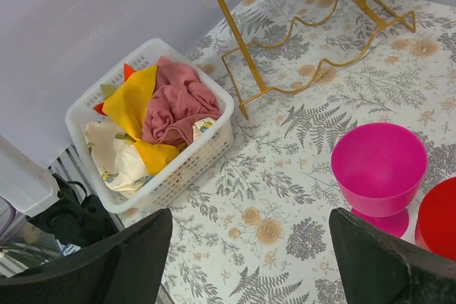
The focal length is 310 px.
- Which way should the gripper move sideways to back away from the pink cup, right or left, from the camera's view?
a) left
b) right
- a
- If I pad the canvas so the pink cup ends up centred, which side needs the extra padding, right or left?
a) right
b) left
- a
